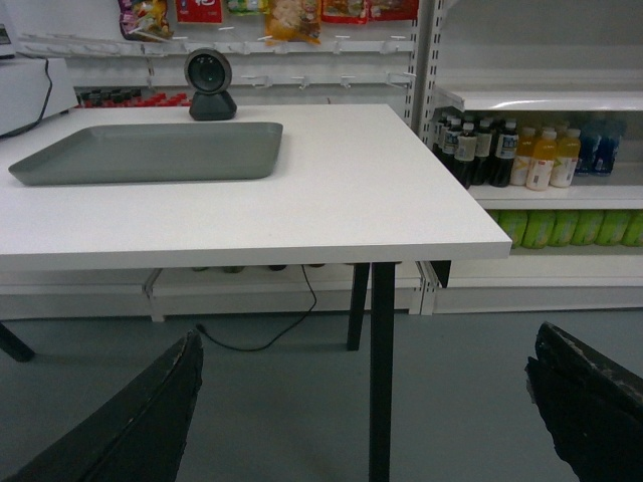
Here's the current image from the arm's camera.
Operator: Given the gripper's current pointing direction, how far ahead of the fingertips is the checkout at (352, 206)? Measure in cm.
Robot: roughly 36.0 centimetres
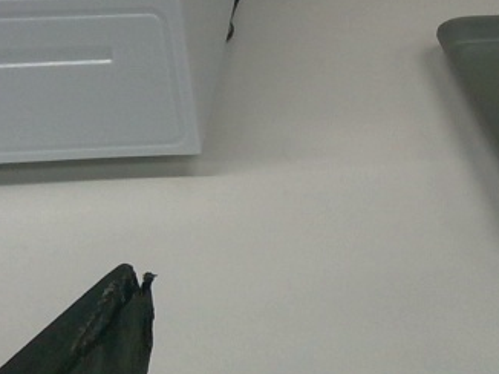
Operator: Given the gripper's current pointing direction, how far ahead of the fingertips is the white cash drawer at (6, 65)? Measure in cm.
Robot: roughly 17.2 centimetres
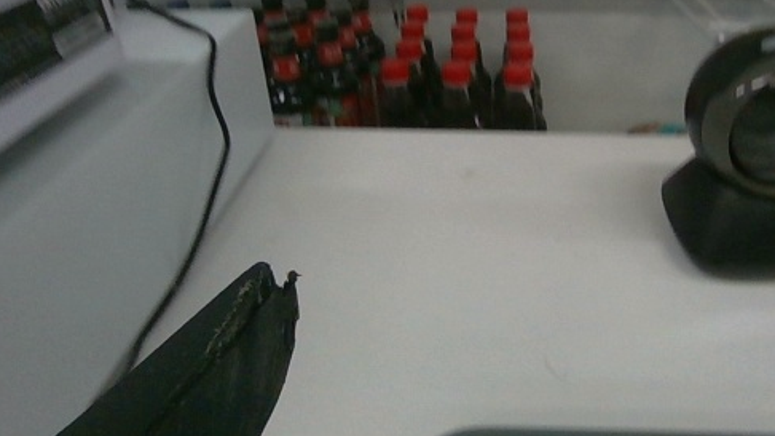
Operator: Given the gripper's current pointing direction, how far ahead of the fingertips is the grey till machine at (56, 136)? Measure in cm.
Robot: roughly 18.9 centimetres
